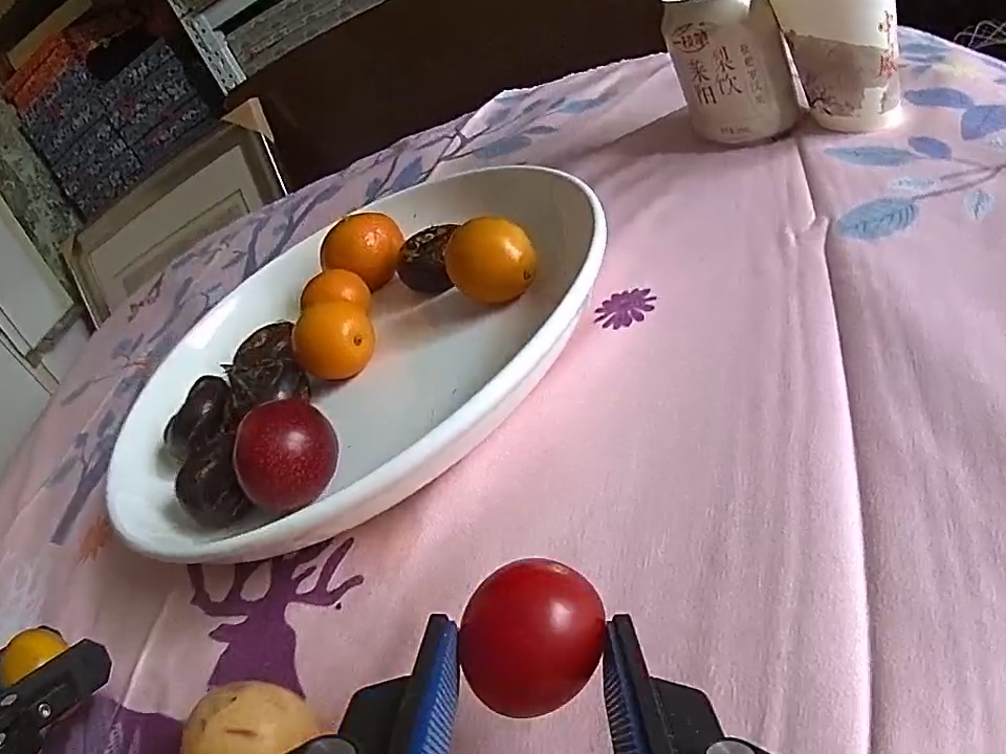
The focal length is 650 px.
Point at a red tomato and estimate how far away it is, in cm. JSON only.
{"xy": [530, 635], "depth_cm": 11.4}
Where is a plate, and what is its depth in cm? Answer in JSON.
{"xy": [455, 366], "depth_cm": 25.4}
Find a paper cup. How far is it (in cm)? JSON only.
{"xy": [833, 16], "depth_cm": 22.7}
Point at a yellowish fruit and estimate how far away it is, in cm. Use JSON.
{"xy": [240, 729], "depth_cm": 14.4}
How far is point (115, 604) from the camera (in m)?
0.252
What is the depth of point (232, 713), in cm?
14.7
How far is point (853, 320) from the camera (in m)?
0.193
